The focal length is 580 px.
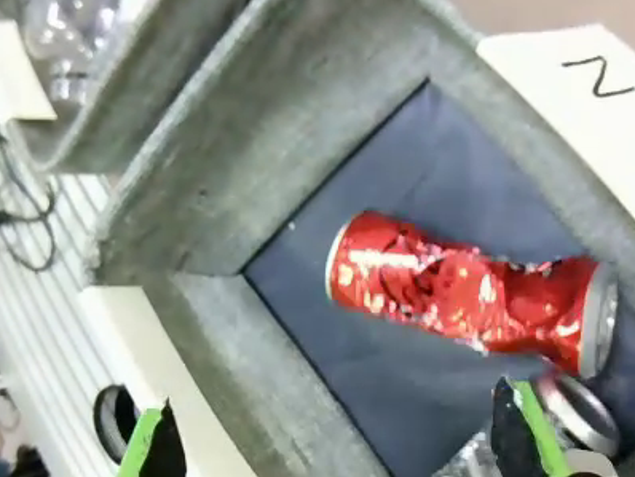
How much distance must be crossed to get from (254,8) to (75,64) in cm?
19.5

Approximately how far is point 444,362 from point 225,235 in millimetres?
146

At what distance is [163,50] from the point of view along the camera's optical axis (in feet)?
0.989

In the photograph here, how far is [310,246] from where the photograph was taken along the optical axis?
33.5 cm

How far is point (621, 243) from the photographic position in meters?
0.242

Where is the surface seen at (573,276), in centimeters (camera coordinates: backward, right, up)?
(-22.6, 10.6, -1.5)

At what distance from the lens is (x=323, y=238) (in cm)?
33.1

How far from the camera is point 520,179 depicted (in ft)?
0.908

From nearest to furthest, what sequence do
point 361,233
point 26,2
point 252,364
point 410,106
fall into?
point 361,233 < point 410,106 < point 252,364 < point 26,2

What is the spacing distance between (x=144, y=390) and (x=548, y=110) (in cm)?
22.2

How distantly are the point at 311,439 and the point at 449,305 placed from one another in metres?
0.124

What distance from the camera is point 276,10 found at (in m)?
0.244

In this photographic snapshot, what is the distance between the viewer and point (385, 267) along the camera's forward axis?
0.856 feet

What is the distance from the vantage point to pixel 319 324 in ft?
1.097

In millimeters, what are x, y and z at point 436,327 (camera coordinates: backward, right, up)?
(-253, 53, -39)

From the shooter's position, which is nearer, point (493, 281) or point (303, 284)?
point (493, 281)

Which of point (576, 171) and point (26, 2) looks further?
point (26, 2)

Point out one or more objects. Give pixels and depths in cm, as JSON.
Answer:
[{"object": "CAN basket", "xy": [329, 70], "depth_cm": 29.3}]
